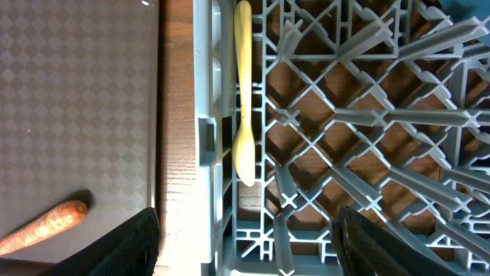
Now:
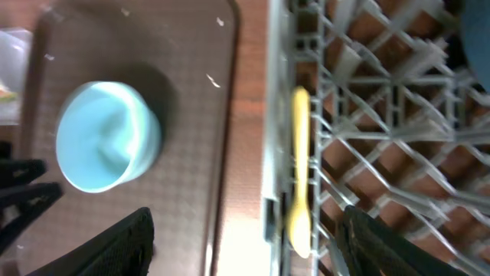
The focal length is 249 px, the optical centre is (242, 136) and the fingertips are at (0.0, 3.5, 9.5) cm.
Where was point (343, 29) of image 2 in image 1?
out of view
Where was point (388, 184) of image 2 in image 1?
[333, 105]
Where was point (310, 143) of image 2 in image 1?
[254, 68]
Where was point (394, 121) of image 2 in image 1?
[341, 38]
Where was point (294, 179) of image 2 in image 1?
[238, 108]
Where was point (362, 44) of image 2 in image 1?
out of view
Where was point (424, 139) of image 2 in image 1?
[370, 55]
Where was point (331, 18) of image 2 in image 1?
out of view
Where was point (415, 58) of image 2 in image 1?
out of view
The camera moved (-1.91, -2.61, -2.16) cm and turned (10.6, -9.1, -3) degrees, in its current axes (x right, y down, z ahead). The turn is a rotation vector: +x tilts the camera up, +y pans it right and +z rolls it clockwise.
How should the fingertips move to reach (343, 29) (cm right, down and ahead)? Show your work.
In image 1: out of view, so can't triangulate
Depth by eye ≈ 23.7 cm
Right of the camera = (x − centre x) × depth / focal length = (343 − 242) × 23.7 / 249 = 9.6 cm
Down from the camera = (y − centre y) × depth / focal length = (29 − 136) × 23.7 / 249 = -10.2 cm
Offset = (right, down, depth) − fingertips = (9.6, -10.2, 23.7) − (0.0, 3.5, 9.5) = (9.6, -13.7, 14.2) cm
Between the fingers? no
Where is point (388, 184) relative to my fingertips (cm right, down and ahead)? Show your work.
In image 1: (333, 105)
Lens distortion: small
With the camera's turn undone = (333, 105) rotated by (-10.6, 9.1, 3) degrees = (381, 157)
Shift in y = 157 − 184 = -27 px
Pixels from centre = 157 − 136 = 21 px
Depth = (focal length × move down − pixels from centre × move ahead) / shift = (249 × (-2.61) − 21 × (-2.16)) / (-27) = (-649.89 − (-45.36)) / (-27) = -604.53 / (-27) = 22.4 cm
Right of the camera = (x − centre x) × depth / focal length = (388 − 242) × 22.4 / 249 = 13.1 cm
Down from the camera = (y − centre y) × depth / focal length = (184 − 136) × 22.4 / 249 = 4.3 cm
Offset = (right, down, depth) − fingertips = (13.1, 4.3, 22.4) − (0.0, 3.5, 9.5) = (13.1, 0.8, 12.9) cm
Between the fingers? no
